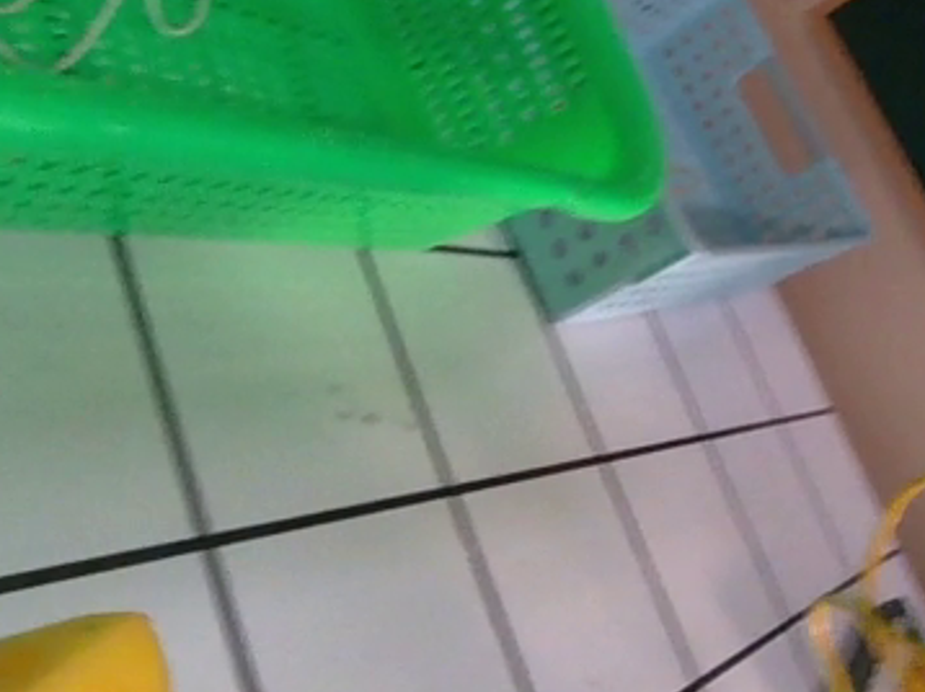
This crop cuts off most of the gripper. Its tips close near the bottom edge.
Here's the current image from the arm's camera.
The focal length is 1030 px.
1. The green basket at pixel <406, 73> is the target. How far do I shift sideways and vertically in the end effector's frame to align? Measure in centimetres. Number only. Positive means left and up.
+9.3, -3.6
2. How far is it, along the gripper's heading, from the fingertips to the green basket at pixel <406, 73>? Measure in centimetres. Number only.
36.3
